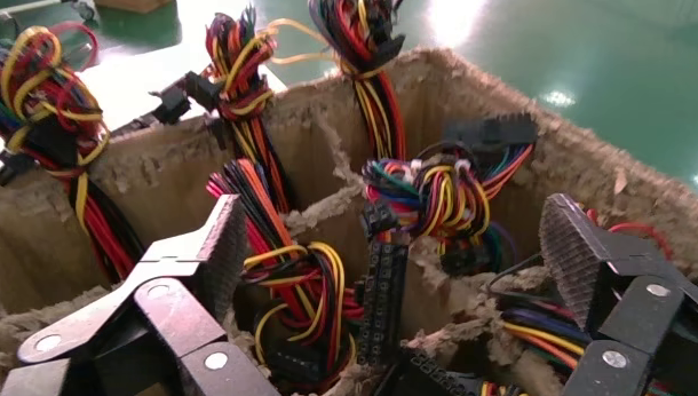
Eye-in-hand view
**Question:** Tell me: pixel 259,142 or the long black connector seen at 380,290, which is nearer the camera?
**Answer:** It looks like the long black connector seen at 380,290 is nearer.

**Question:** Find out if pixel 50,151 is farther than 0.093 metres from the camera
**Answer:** Yes.

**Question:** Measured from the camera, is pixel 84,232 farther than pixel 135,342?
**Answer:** Yes.

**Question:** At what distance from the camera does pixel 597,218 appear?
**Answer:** The depth is 0.245 metres.

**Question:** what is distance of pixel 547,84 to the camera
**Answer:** 2.267 metres from the camera.

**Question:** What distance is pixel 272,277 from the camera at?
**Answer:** About 0.225 metres.

